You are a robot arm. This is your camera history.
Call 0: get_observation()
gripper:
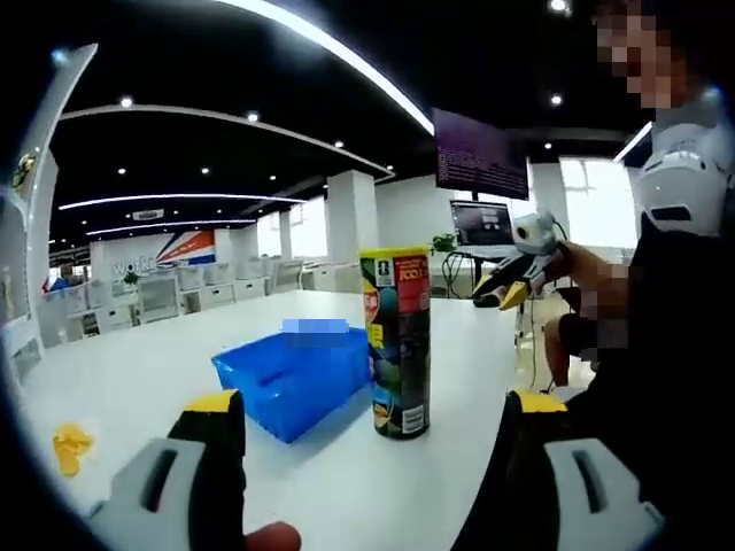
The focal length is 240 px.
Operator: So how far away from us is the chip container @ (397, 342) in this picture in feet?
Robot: The depth is 0.7 ft.
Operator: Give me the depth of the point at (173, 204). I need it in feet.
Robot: The depth is 13.5 ft.
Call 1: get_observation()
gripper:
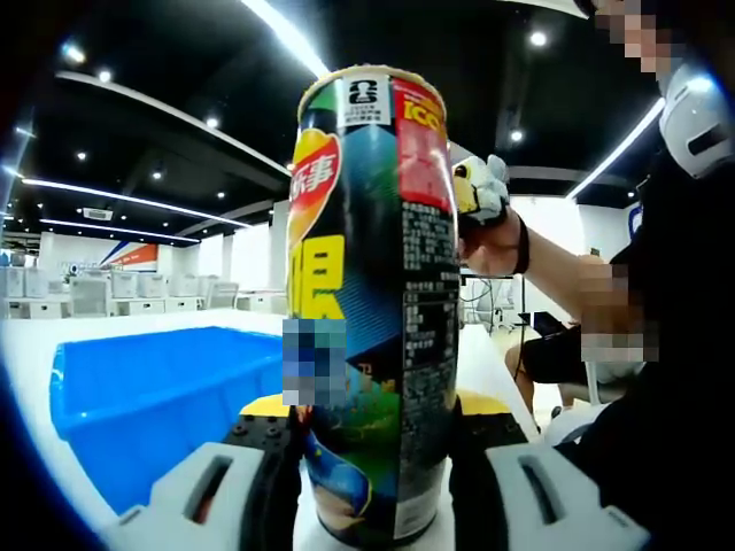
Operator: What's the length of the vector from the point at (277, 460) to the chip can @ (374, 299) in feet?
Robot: Estimated: 0.2 ft.
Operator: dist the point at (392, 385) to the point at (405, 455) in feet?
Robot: Straight line: 0.1 ft.
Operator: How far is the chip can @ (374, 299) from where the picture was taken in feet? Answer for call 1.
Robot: Close to 0.2 ft.
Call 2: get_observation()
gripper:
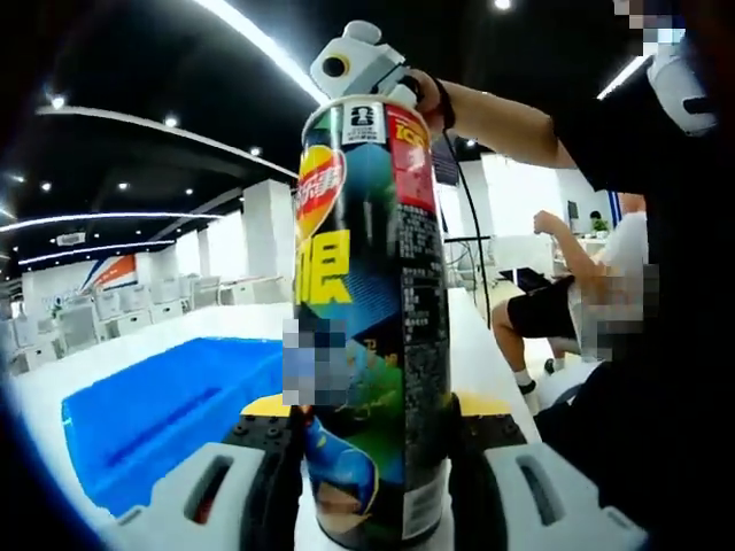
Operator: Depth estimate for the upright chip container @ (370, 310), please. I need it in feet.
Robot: 0.2 ft, roughly.
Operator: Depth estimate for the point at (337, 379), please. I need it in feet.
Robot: The depth is 0.2 ft.
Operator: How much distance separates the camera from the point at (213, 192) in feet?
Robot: The depth is 13.1 ft.
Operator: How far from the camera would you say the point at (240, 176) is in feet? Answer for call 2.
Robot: The point at (240, 176) sits about 12.2 ft away.
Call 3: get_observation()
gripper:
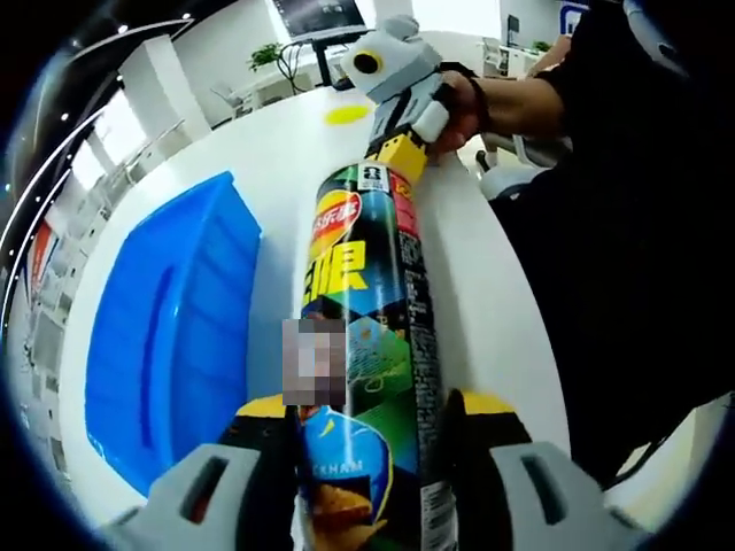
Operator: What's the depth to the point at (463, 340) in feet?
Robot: 0.5 ft.
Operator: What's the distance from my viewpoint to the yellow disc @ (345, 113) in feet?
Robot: Depth: 1.2 ft.
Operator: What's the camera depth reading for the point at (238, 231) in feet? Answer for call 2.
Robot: It's 15.5 ft away.
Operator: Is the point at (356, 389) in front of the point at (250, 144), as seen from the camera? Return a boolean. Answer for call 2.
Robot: True
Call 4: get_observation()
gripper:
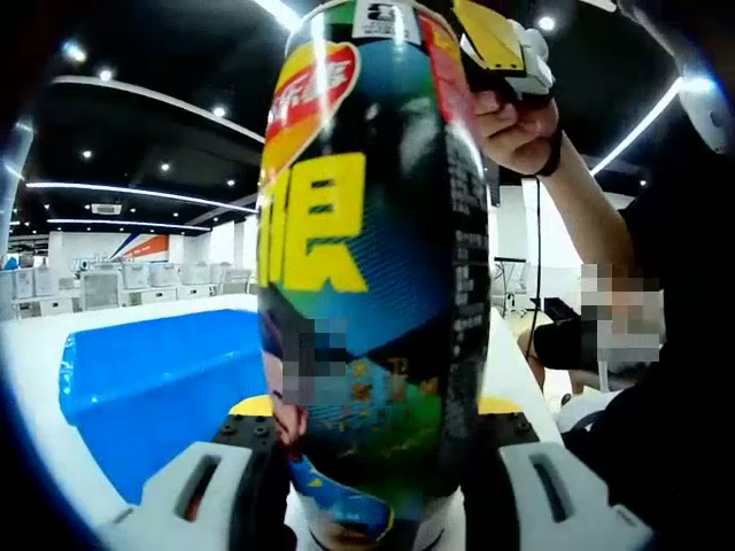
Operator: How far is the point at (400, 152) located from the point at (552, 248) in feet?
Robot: roughly 15.8 ft
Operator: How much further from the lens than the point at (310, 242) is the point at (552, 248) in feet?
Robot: 11.5 ft.
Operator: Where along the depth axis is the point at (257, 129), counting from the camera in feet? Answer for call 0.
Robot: Its depth is about 8.8 ft.
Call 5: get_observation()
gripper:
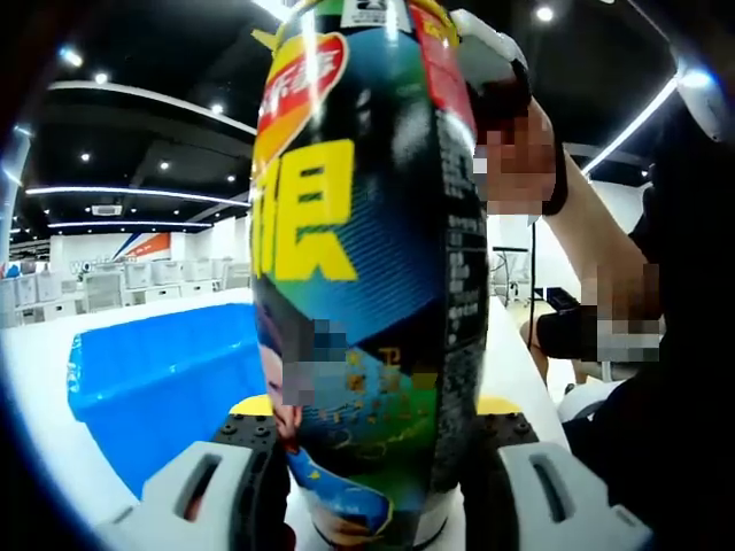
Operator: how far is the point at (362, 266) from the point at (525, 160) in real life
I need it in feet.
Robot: It's about 0.5 ft.
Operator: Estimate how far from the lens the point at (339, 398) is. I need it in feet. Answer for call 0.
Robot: Its depth is about 1.0 ft.
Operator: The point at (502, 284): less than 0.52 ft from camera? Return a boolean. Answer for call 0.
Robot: False
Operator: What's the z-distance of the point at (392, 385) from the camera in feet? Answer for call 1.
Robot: About 0.2 ft from the camera.
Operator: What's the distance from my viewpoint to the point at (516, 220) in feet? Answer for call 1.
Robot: I'd estimate 0.9 ft.
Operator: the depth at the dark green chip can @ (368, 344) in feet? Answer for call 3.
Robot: About 0.3 ft.
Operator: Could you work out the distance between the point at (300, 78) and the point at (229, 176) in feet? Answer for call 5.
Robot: Around 17.0 ft.
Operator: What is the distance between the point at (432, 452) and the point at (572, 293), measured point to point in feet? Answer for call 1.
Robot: 1.2 ft or so.
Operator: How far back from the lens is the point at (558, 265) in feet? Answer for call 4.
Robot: Estimated at 11.4 ft.
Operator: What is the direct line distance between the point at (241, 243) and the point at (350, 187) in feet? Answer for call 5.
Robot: Somewhere around 20.7 ft.
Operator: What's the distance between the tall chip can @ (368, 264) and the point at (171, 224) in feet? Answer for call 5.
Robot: roughly 23.4 ft
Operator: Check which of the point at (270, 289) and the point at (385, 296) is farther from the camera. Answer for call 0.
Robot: The point at (270, 289) is farther.
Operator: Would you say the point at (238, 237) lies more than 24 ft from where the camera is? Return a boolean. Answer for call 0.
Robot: False
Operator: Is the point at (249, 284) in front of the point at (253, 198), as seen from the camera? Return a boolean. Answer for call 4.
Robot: True
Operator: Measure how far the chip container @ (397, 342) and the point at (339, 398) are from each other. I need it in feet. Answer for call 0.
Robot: The distance is about 0.5 ft.
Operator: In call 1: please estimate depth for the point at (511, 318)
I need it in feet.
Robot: Somewhere near 12.0 ft.
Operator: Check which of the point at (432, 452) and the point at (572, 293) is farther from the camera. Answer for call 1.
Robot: Probably the point at (572, 293).
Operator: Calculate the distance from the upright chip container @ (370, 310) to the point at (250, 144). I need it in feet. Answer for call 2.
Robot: That's roughly 12.8 ft.
